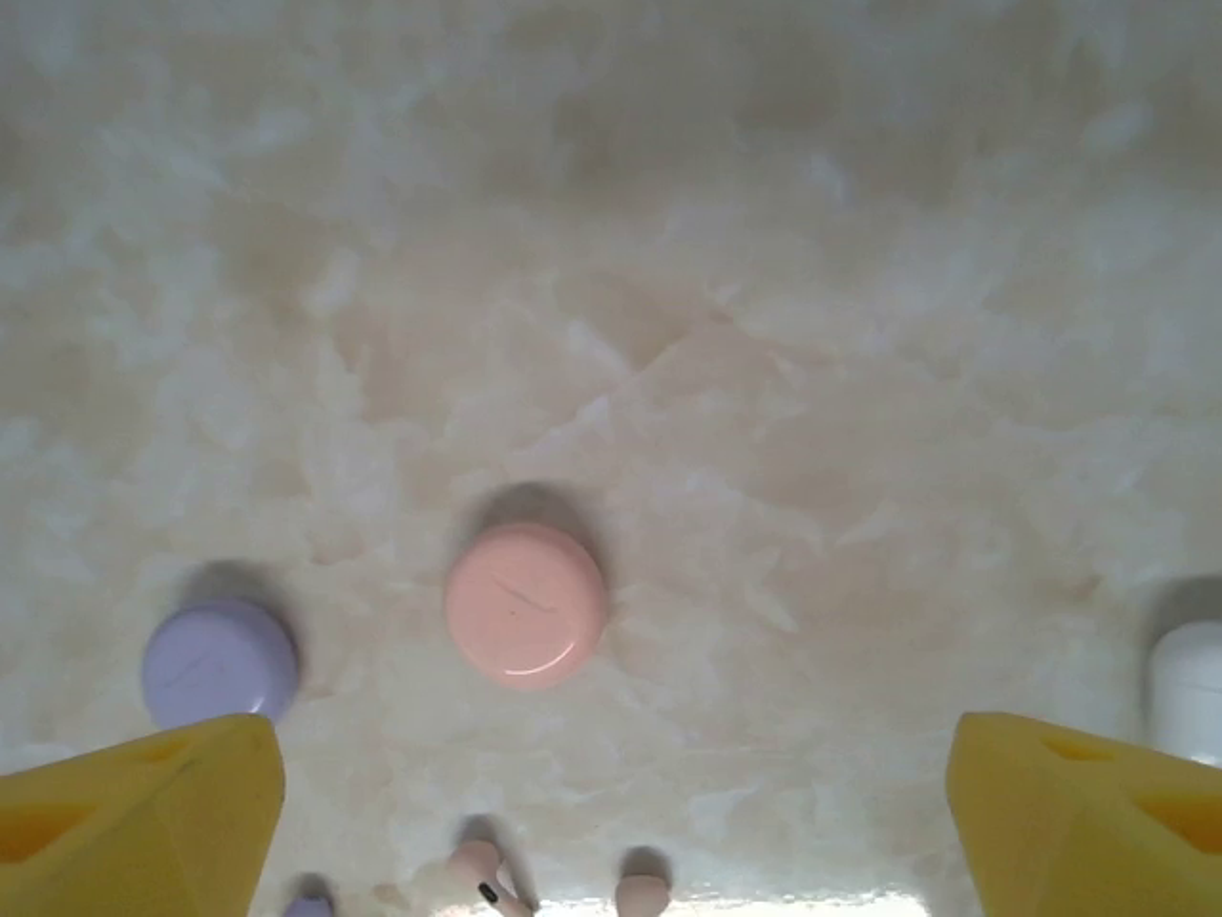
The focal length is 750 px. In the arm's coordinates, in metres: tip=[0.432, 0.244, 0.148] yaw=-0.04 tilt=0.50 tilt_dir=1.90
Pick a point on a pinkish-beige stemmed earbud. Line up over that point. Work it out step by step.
Pinkish-beige stemmed earbud: at (472, 864)
Spot straight below the gripper: (698, 589)
Error right in the image ~ -0.070 m
Error up in the image ~ -0.087 m
Image right, in the arm's axes = (cos(yaw), sin(yaw)) = (cos(-0.04), sin(-0.04)) = (0.999, -0.040)
Image up, in the arm's axes = (-sin(yaw), cos(yaw)) = (0.040, 0.999)
Move = error right * image right + error up * image up = -0.070 * (0.999, -0.040) + (-0.087) * (0.040, 0.999) = (-0.073, -0.084) m
New position = tip + move = (0.432, 0.244) + (-0.073, -0.084) = (0.359, 0.160) m
Distance to move = sqrt((-0.073)**2 + (-0.084)**2) = 0.111 m
Lined up to begin with (within 0.02 m)? 0.111 >= 0.02, so no
